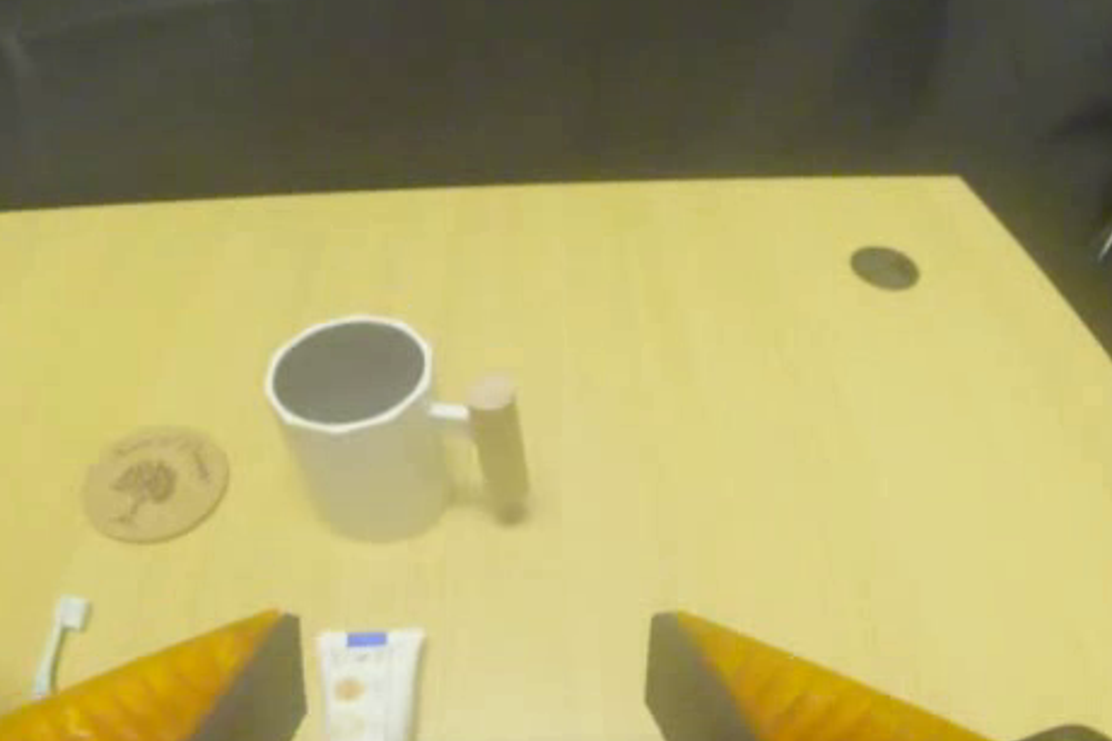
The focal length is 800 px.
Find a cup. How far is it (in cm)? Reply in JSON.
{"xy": [350, 368], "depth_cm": 37.1}
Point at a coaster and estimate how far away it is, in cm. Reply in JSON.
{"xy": [157, 483], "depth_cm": 41.0}
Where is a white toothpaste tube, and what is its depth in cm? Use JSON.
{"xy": [372, 657], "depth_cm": 31.8}
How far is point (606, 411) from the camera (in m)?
0.436
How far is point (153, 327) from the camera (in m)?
0.525
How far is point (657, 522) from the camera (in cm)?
36.8
